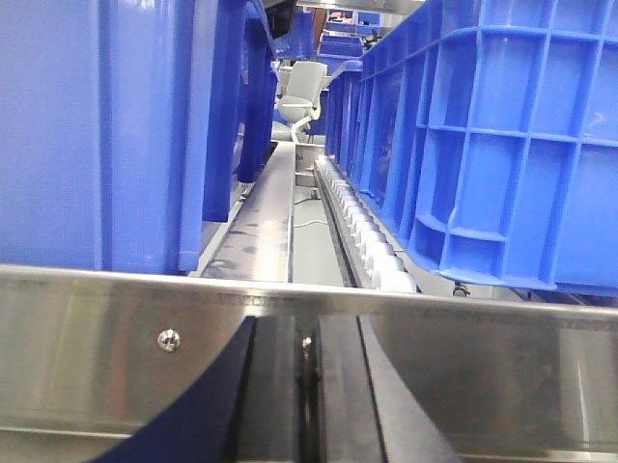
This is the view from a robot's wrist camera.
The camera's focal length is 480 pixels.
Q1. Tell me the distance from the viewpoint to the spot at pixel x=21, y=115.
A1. 21.5 cm

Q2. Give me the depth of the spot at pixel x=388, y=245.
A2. 37.6 cm

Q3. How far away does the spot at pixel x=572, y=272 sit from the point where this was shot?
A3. 25.4 cm

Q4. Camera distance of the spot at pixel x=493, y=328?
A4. 20.9 cm

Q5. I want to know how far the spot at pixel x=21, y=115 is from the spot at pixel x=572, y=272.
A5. 28.0 cm

